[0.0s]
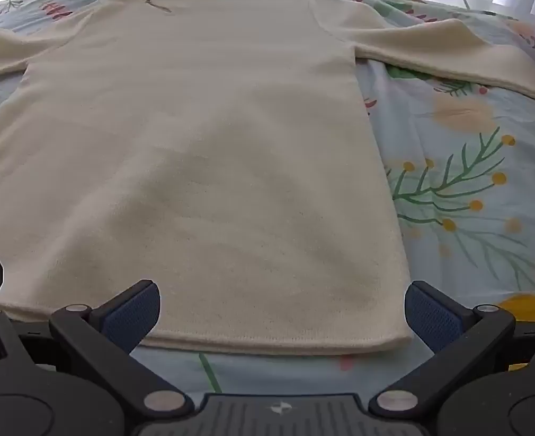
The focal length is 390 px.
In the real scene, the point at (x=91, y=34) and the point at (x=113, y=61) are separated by 9.6 centimetres, point to point.
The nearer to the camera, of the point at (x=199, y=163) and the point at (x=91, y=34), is the point at (x=199, y=163).
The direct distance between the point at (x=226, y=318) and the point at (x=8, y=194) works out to 19.4 centimetres.
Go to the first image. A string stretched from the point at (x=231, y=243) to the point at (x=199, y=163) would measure 7.6 centimetres.
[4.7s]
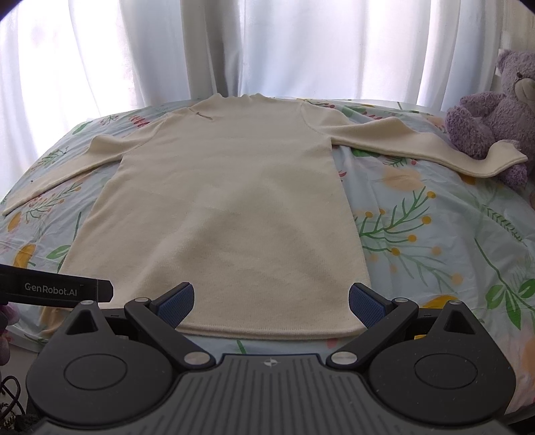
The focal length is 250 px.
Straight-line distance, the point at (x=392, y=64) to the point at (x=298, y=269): 62.7 centimetres.
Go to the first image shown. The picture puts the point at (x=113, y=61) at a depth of 37.9 centimetres.
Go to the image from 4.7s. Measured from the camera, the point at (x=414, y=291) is 22.2 centimetres away.
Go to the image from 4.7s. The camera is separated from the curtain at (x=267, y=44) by 52.2 centimetres.
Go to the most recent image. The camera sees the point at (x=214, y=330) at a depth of 19.4 centimetres.
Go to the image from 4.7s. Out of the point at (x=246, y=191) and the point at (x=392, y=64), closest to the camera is the point at (x=246, y=191).
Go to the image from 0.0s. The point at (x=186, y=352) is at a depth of 20.3 centimetres.
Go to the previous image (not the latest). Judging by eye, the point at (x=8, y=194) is 25.5 centimetres from the camera.
